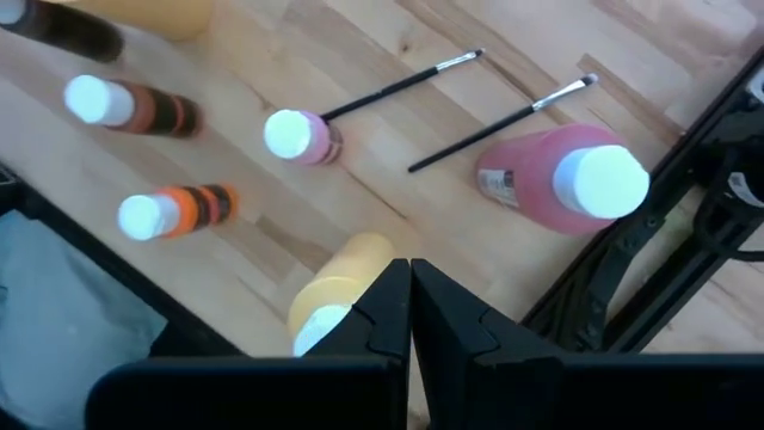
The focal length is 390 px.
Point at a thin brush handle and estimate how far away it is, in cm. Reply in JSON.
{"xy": [523, 112], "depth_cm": 29.3}
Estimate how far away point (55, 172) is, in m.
0.333
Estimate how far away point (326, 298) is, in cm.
17.9
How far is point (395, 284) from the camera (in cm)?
8.6
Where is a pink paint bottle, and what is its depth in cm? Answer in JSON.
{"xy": [303, 141], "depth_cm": 21.3}
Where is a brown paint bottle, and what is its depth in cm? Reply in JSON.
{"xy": [54, 24], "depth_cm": 25.7}
